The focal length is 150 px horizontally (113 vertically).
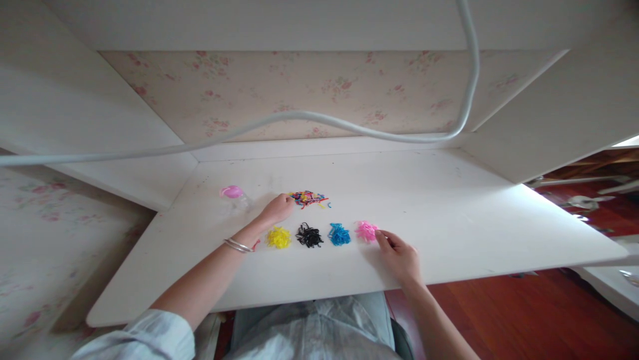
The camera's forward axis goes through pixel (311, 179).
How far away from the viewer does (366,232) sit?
40.4 cm

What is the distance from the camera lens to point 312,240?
0.391 m

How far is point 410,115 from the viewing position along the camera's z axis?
22.87 inches

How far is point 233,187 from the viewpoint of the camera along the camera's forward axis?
0.363 metres

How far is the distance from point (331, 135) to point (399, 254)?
0.539 m

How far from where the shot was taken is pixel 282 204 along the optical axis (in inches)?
14.73

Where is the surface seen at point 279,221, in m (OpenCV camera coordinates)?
(-0.074, 0.129, 0.358)

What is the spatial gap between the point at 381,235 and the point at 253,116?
0.583 m

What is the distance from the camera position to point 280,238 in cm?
38.4

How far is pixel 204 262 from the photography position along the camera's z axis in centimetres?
25.8

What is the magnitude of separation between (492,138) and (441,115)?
25.2 centimetres

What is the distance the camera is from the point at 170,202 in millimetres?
498

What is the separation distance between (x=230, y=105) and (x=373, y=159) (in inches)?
22.44

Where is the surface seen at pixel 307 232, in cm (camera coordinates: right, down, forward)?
(-0.9, 18.2, 40.0)

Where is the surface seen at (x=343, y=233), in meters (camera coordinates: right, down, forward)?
(0.084, 0.185, 0.402)

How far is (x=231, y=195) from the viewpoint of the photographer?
35.9cm

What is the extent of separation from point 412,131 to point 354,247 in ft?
2.143
